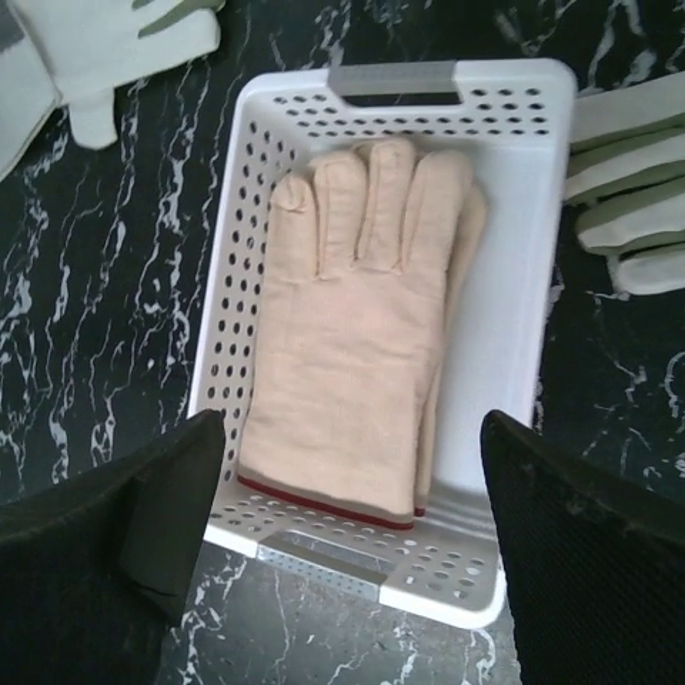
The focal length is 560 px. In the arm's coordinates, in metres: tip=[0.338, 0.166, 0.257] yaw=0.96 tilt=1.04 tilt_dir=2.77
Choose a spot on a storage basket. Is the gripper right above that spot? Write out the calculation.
Storage basket: at (438, 570)
Spot straight below the gripper: (495, 422)
Gap right in the picture ≈ -0.026 m
Gap up in the picture ≈ -0.085 m
Picture right, in the arm's axes = (cos(yaw), sin(yaw)) = (cos(0.96), sin(0.96)) = (0.574, 0.819)
Picture up, in the arm's axes = (-sin(yaw), cos(yaw)) = (-0.819, 0.574)
Move = gap right × picture right + gap up × picture up = -0.026 × (0.574, 0.819) + (-0.085) × (-0.819, 0.574) = (0.055, -0.070) m
New position = tip + move = (0.338, 0.166) + (0.055, -0.070) = (0.393, 0.096) m
Distance to move = √(0.055² + (-0.070)²) = 0.089 m
Lined up (within 0.02 m)? 0.089 ≥ 0.02, so no
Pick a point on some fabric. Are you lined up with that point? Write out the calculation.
Fabric: at (350, 343)
Spot straight below the gripper: (495, 422)
Gap right in the picture ≈ -0.086 m
Gap up in the picture ≈ 0.051 m
Picture right, in the arm's axes = (cos(yaw), sin(yaw)) = (cos(0.96), sin(0.96)) = (0.574, 0.819)
Picture up, in the arm's axes = (-sin(yaw), cos(yaw)) = (-0.819, 0.574)
Move = gap right × picture right + gap up × picture up = -0.086 × (0.574, 0.819) + 0.051 × (-0.819, 0.574) = (-0.091, -0.041) m
New position = tip + move = (0.338, 0.166) + (-0.091, -0.041) = (0.247, 0.125) m
Distance to move = √((-0.091)² + (-0.041)²) = 0.100 m
Lined up (within 0.02 m)? 0.100 ≥ 0.02, so no
